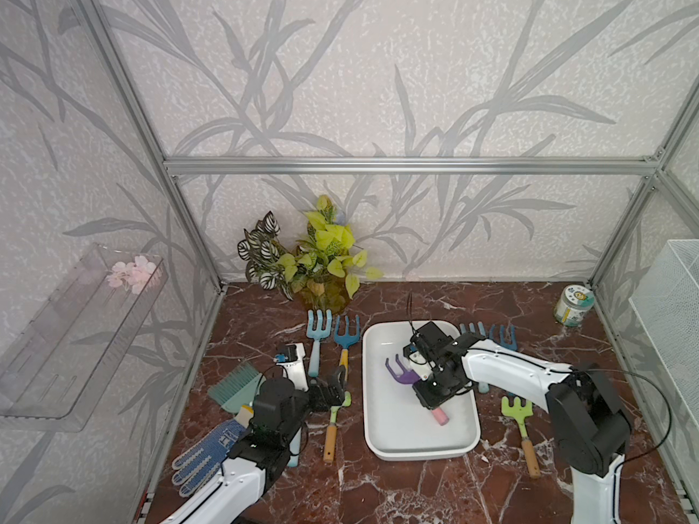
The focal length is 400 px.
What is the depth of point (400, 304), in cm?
117.3
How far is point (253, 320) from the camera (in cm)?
114.2
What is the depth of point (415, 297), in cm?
119.2
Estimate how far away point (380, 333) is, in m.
1.022
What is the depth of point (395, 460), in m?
0.874
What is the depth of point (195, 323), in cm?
116.3
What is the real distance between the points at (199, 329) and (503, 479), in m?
0.920
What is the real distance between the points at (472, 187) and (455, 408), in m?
0.565
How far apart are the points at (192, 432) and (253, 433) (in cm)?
36.1
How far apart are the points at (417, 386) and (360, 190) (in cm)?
53.0
